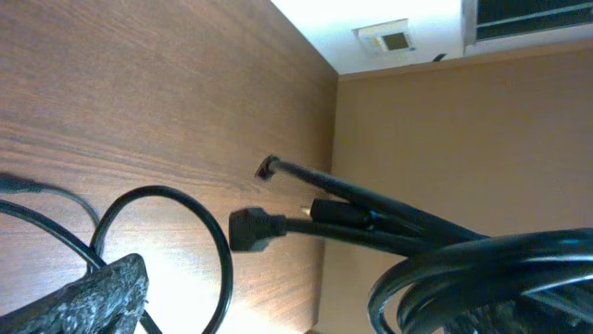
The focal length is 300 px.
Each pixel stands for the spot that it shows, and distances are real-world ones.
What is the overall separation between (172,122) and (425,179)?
69.1cm

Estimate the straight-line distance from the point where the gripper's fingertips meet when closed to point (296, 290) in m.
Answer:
0.761

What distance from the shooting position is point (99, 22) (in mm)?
359

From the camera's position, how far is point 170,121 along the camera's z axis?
44.9 centimetres

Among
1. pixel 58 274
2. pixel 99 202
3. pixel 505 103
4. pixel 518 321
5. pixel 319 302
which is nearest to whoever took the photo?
pixel 518 321

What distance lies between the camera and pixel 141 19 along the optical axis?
1.327ft

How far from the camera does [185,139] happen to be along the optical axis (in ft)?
1.558

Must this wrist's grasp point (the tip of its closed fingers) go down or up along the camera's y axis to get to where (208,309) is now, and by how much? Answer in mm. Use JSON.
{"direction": "down", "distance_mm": 215}

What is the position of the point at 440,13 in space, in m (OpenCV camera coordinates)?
(0.316, -0.339, 0.657)

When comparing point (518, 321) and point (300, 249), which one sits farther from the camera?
point (300, 249)

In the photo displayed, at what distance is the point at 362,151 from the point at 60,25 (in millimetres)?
782

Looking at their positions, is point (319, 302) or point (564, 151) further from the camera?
point (319, 302)

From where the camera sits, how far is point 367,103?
962mm

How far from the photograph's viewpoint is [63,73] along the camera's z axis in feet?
1.078

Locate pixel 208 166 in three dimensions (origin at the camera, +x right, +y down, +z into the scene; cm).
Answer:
(-15.2, -0.2, 51.7)

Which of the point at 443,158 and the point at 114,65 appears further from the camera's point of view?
the point at 443,158

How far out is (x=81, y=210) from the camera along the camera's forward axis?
0.347 metres

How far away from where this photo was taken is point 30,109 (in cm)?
30.5

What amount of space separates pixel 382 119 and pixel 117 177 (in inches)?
29.84

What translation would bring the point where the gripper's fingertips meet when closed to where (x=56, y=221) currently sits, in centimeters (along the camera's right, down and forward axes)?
(-26.3, 2.5, 23.2)

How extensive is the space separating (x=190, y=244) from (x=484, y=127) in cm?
79.2

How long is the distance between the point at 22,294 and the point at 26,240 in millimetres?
54

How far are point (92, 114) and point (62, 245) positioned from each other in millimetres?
153

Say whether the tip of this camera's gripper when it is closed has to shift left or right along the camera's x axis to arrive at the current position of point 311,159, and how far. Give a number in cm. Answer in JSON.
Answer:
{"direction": "right", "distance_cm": 4.2}

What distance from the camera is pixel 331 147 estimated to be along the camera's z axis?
0.964 metres

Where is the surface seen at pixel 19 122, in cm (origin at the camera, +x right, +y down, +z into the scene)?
(-27.8, -4.5, 29.8)

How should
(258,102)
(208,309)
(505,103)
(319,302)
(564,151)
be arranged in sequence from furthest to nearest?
(319,302)
(505,103)
(564,151)
(258,102)
(208,309)
